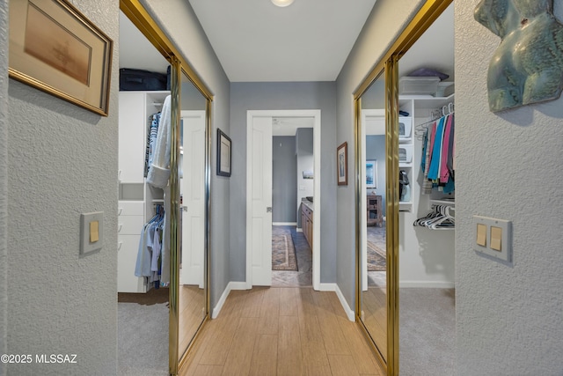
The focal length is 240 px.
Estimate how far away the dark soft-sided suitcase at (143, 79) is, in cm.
150.6
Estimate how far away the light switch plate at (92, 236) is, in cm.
75.8
